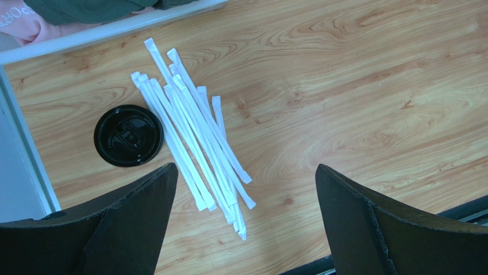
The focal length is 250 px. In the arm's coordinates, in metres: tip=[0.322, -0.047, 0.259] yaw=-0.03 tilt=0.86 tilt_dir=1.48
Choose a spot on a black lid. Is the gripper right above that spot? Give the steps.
Black lid: at (128, 137)
Where the gripper would land: (236, 147)
Error right in the image ≈ -0.163 m
Error up in the image ≈ 0.015 m
Image right, in the arm's axes = (cos(yaw), sin(yaw)) = (cos(-0.03), sin(-0.03)) = (1.000, -0.030)
Image up, in the arm's axes = (-sin(yaw), cos(yaw)) = (0.030, 1.000)
Move = error right · image right + error up · image up = -0.163 · (1.000, -0.030) + 0.015 · (0.030, 1.000) = (-0.163, 0.020) m
Goal = tip + move = (0.322, -0.047) + (-0.163, 0.020) = (0.159, -0.027) m
Distance to move = √((-0.163)² + 0.020²) = 0.164 m
Lined up (within 0.02 m)? 0.164 ≥ 0.02, so no
